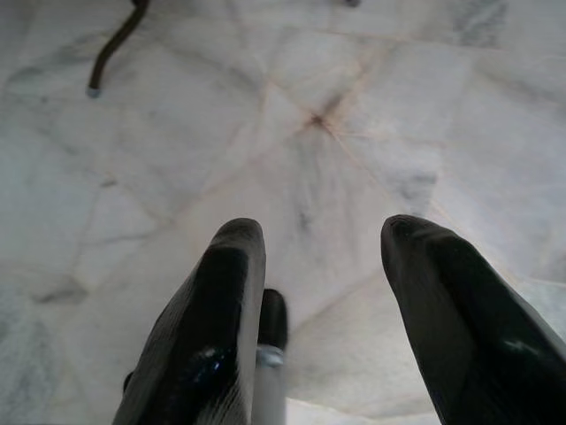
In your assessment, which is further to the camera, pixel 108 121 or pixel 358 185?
pixel 108 121

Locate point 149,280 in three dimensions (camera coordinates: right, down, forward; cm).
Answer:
(-26.6, 13.9, 70.7)

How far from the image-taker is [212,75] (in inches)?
32.83

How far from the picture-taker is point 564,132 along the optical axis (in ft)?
2.408

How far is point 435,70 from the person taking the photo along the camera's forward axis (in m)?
0.778

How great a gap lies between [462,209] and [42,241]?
2.930 ft

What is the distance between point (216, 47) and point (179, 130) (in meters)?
0.225

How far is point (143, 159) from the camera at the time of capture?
31.81 inches

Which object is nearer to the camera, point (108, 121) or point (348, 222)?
point (348, 222)

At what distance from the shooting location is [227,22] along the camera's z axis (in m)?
0.863

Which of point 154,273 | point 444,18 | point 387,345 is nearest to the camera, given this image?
point 387,345

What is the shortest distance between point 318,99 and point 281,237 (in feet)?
1.018

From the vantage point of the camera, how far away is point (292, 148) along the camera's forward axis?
0.739m

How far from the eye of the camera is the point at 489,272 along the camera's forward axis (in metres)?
0.065

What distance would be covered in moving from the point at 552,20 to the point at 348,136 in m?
0.576

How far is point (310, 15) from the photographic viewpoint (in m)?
0.842

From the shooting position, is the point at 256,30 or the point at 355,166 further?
the point at 256,30

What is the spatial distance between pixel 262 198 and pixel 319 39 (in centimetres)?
40.4

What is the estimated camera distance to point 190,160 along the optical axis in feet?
2.559

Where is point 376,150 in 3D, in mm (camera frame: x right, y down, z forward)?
(187, -118, 719)

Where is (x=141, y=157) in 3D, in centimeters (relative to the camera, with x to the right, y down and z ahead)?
(-32.3, -12.0, 81.1)

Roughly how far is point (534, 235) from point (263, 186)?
517mm

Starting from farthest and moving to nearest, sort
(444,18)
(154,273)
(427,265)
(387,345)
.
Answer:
1. (444,18)
2. (154,273)
3. (387,345)
4. (427,265)
